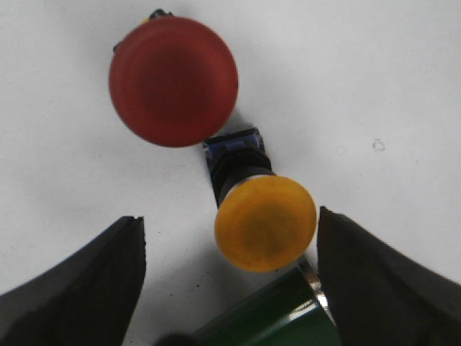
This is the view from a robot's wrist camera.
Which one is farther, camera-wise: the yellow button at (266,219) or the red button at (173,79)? yellow button
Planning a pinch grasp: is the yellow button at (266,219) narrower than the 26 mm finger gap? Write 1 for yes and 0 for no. 0
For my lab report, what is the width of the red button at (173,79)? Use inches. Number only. 1.5
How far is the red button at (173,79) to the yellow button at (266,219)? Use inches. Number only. 2.3
